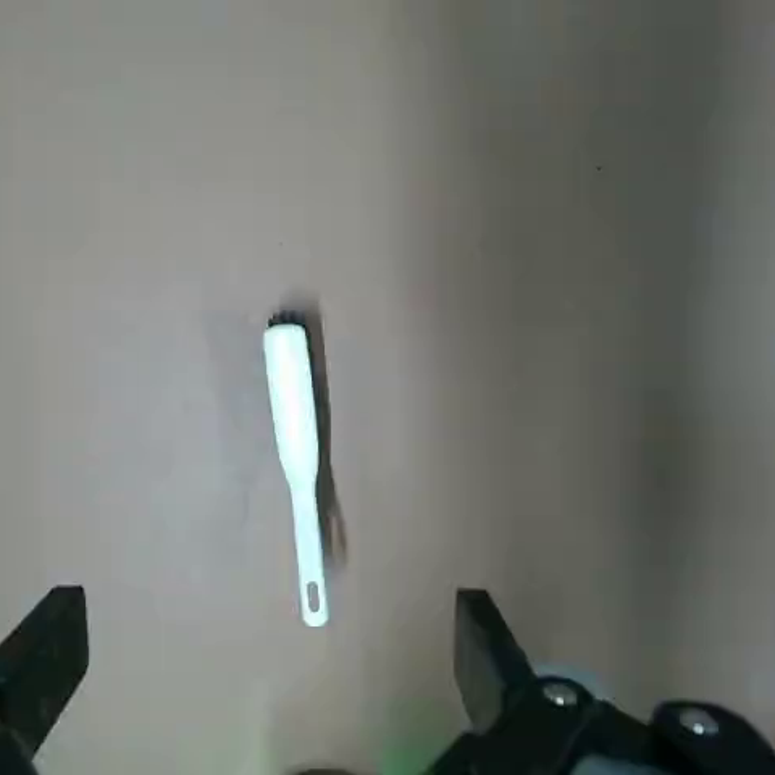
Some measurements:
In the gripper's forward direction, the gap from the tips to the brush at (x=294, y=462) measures 415 millimeters.
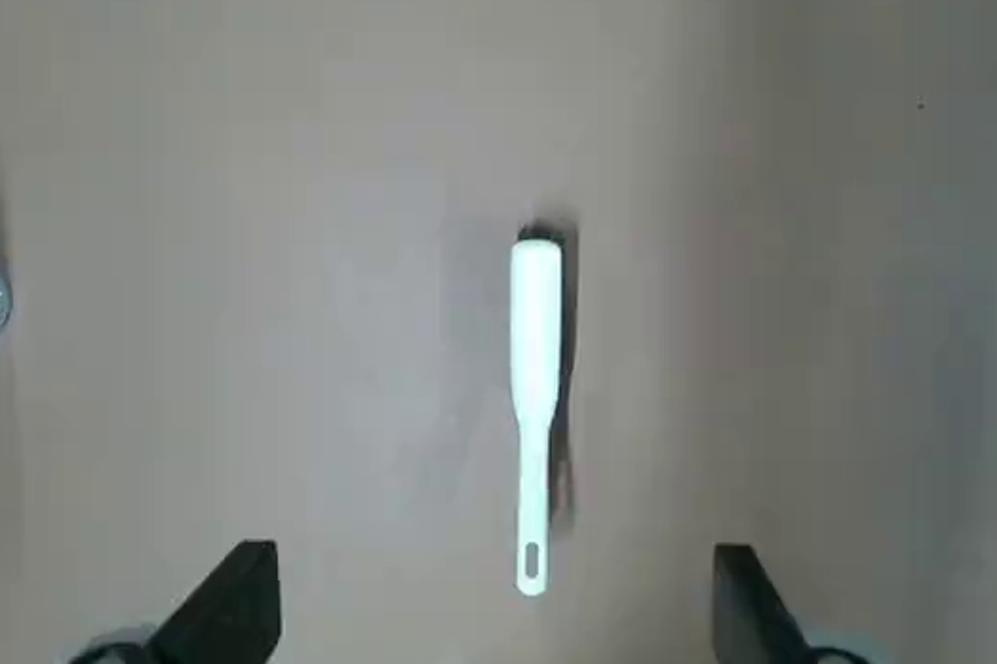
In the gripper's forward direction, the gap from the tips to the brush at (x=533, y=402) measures 418 millimeters.
